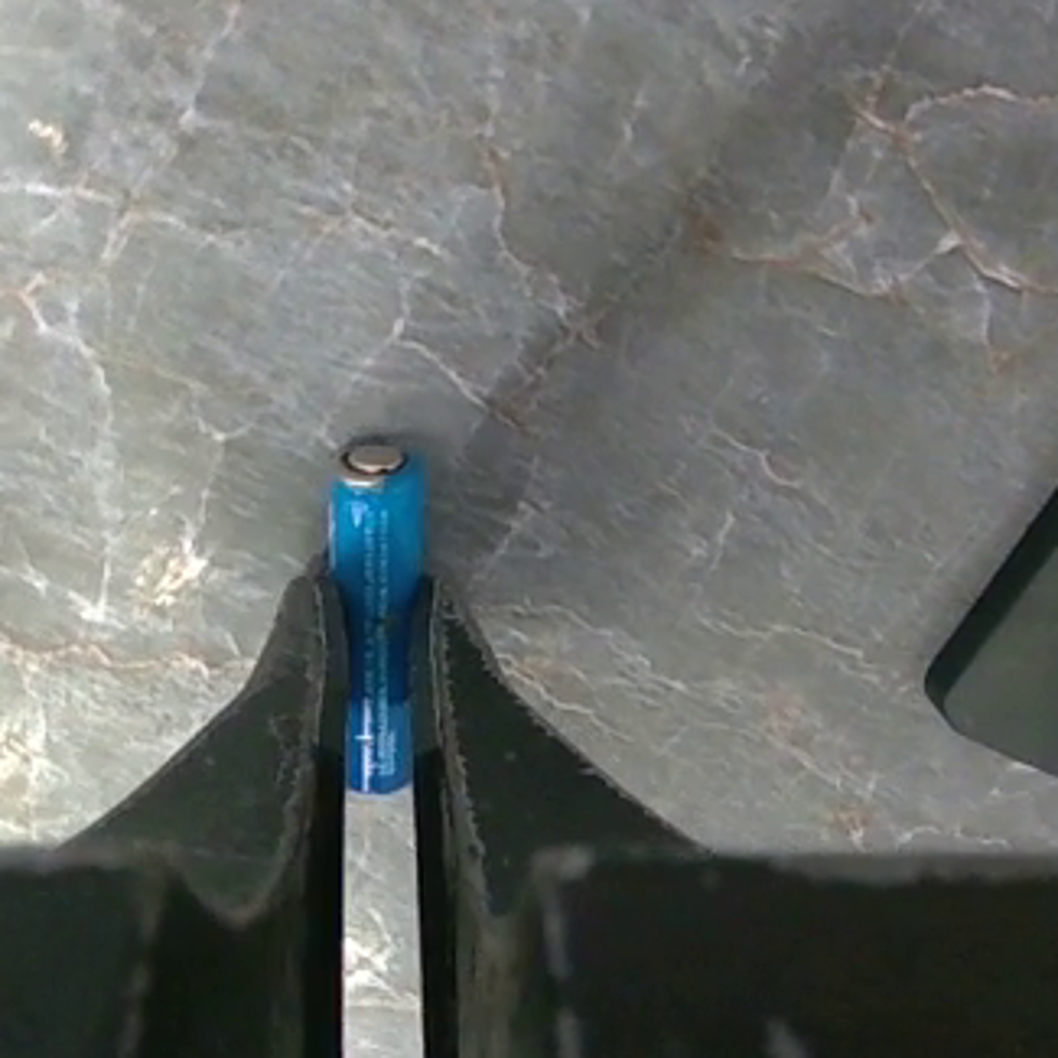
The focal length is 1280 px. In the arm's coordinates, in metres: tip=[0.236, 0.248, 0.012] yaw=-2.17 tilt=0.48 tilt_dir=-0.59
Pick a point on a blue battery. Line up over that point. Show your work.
Blue battery: pixel (379, 489)
Spot straight below the gripper: (378, 594)
Gap right in the image ≈ 0.000 m
Gap up in the image ≈ 0.016 m
Image right, in the arm's axes = (cos(yaw), sin(yaw)) = (cos(-2.17), sin(-2.17)) = (-0.564, -0.826)
Image up, in the arm's axes = (-sin(yaw), cos(yaw)) = (0.826, -0.564)
Move = gap right · image right + gap up · image up = 0.000 · (-0.564, -0.826) + 0.016 · (0.826, -0.564) = (0.013, -0.009) m
Goal = tip + move = (0.236, 0.248) + (0.013, -0.009) = (0.249, 0.239) m
Length of the move = √(0.013² + (-0.009)²) = 0.016 m
Lined up before moving (within 0.02 m)? 0.016 < 0.02, so yes
